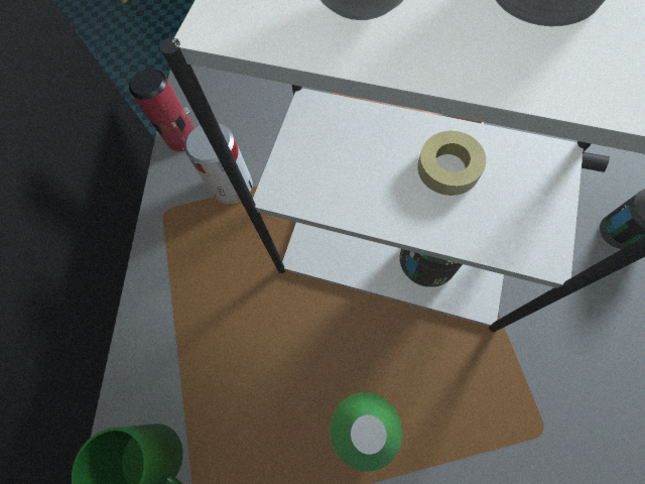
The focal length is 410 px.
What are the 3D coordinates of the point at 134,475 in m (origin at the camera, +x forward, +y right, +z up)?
(0.510, -0.232, -0.288)

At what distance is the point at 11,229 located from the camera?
623 millimetres

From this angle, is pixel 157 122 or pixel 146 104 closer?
pixel 146 104

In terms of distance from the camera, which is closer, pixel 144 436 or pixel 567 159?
pixel 567 159

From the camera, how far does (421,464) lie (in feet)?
1.637

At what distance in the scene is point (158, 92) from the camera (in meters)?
0.567

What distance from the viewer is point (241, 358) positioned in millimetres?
558

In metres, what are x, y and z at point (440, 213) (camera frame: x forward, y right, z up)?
(0.392, 0.112, 0.027)

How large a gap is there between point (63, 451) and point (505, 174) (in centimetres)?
84.9

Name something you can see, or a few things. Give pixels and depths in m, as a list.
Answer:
- bottle (366, 432): 0.349 m
- can (161, 107): 0.587 m

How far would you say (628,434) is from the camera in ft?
1.634

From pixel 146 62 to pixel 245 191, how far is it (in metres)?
1.532

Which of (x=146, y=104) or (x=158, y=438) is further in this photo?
(x=146, y=104)

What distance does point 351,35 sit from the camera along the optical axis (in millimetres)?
220

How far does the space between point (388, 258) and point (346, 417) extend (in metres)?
0.254

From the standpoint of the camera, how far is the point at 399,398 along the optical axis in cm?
52.7

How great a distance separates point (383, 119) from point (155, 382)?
0.444 meters

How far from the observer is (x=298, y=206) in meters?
0.404
